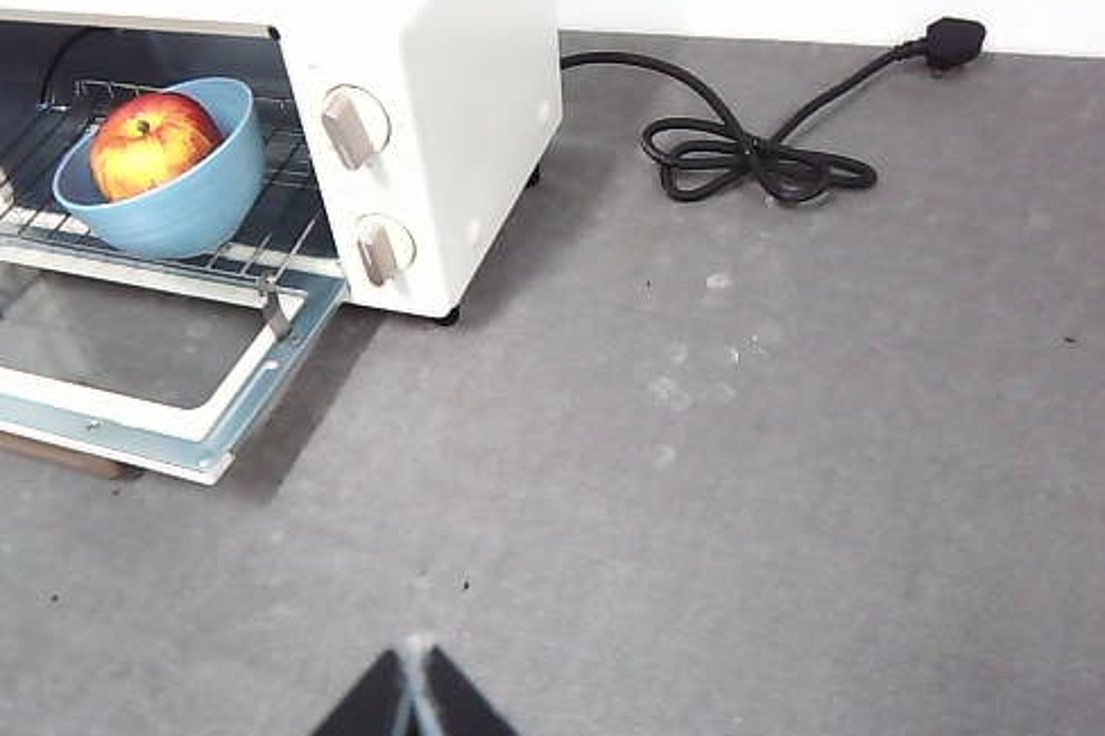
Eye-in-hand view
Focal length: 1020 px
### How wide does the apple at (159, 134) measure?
Approx. 6.8 cm

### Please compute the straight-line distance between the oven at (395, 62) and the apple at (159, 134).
Approx. 14.2 cm

